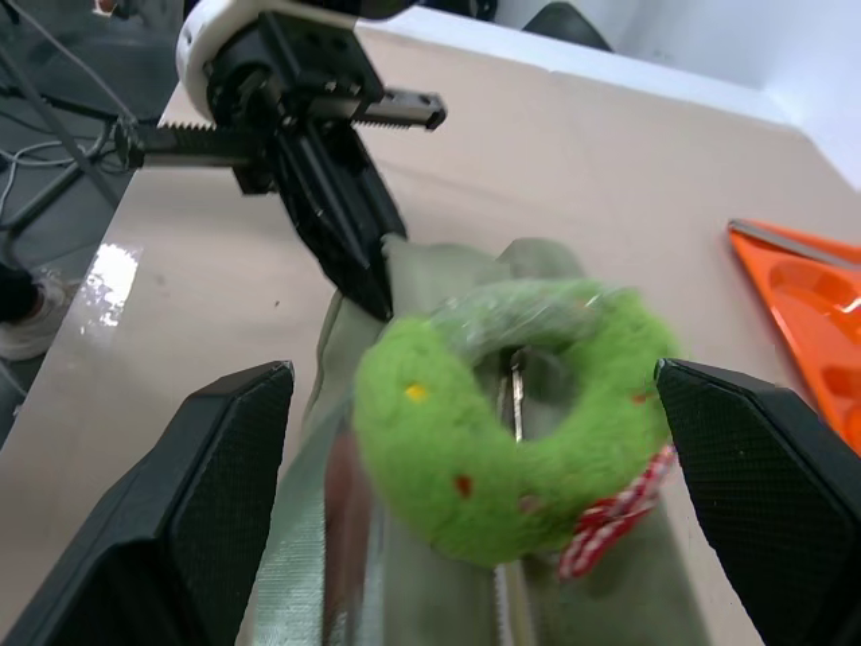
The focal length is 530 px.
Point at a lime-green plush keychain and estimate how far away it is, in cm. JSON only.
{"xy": [491, 498], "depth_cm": 10.0}
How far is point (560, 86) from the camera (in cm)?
63.6
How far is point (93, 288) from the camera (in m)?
0.295
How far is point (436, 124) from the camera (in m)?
0.229
